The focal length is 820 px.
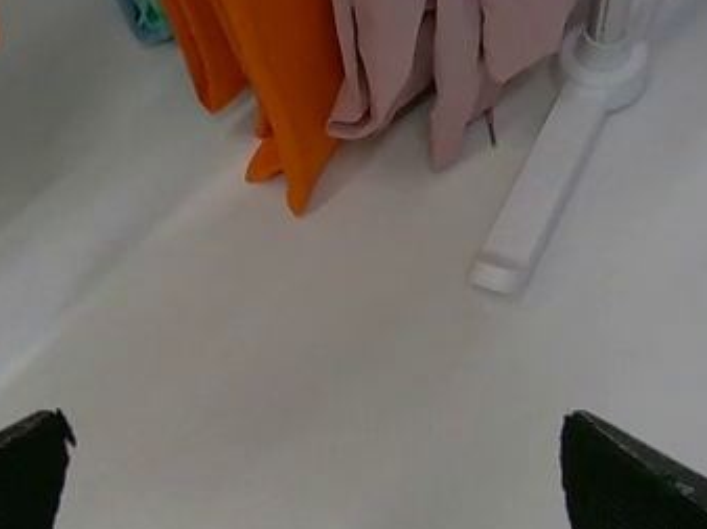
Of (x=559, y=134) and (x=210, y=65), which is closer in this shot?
(x=210, y=65)

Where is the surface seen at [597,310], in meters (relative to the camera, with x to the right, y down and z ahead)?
(0.145, 0.028, 0.493)

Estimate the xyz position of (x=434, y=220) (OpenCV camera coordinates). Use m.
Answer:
(0.051, -0.028, 0.532)

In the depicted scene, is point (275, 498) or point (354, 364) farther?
point (354, 364)

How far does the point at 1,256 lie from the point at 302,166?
21.9 cm

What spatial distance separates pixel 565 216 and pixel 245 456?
249mm

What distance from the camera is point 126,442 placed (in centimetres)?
47.9

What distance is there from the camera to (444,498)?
0.448 m

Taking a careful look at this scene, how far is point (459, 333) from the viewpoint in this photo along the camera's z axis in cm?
49.4

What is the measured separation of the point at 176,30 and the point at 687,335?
34.7cm

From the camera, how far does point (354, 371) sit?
0.488 m

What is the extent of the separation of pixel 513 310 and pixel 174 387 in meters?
0.211

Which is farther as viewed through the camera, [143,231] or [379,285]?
[143,231]

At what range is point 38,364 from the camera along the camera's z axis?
50.8cm

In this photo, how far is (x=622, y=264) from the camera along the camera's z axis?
1.661 ft

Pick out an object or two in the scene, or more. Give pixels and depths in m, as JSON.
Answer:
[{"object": "rack", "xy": [605, 65], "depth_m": 0.539}]

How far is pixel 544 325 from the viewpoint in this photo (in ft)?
1.613

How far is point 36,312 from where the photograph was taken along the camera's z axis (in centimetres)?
52.5
